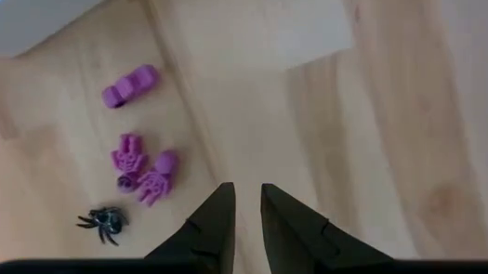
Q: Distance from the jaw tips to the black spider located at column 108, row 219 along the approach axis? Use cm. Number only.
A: 6
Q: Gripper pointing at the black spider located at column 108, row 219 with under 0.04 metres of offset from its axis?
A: no
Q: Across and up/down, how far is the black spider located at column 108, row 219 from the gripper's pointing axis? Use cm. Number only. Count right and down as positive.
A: (-8, 5)
